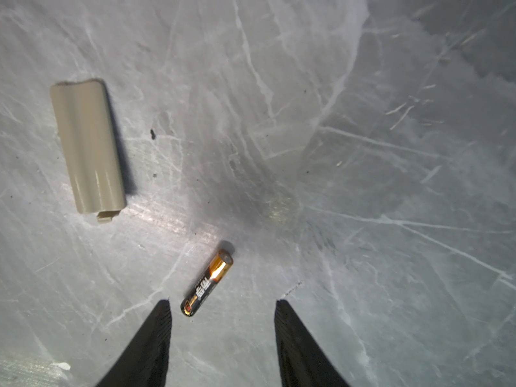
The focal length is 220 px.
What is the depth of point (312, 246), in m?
0.126
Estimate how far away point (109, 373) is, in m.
0.061
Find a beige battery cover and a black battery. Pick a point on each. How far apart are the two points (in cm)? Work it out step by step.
Beige battery cover: pixel (86, 147), depth ≈ 10.3 cm
Black battery: pixel (207, 283), depth ≈ 12.1 cm
Offset across the image ≈ 8.8 cm
Depth offset = 12.1 − 10.3 = 1.8 cm
Distance = √(offset across the image² + depth offset²) = √(8.8² + 1.8²) = 9.0 cm
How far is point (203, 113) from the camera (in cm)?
10.2
